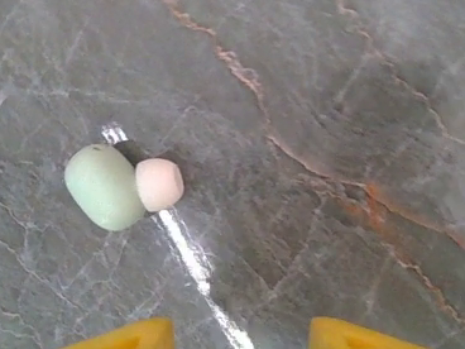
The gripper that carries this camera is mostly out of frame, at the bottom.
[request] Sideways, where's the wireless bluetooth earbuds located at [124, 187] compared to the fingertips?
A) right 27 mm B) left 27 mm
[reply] B)
